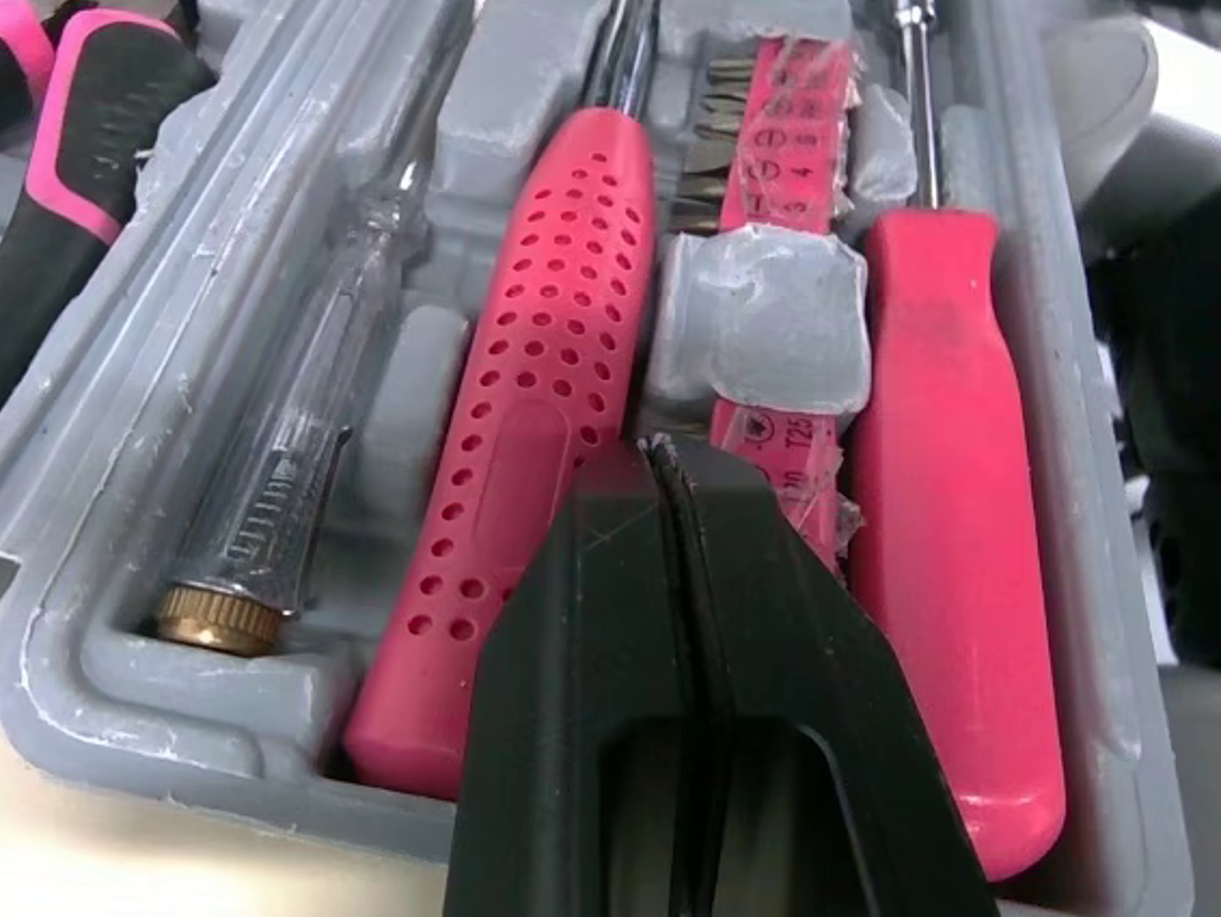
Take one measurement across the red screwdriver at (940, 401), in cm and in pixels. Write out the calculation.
True span ≈ 2.0 cm
Edges: (865, 409), (1018, 393)
Span in pixels = √((1018 - 865)² + (409 - 393)²) = 154 px
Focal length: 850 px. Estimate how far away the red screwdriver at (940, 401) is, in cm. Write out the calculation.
Distance from the camera = focal length × true span / span in pixels = 850 × 2.0 / 154 = 11.0 cm
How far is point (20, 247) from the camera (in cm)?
11.2
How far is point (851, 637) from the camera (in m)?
0.063
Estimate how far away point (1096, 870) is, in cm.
8.4
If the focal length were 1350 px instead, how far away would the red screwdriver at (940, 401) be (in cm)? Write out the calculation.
Distance from the camera = focal length × true span / span in pixels = 1350 × 2.0 / 154 = 17.5 cm
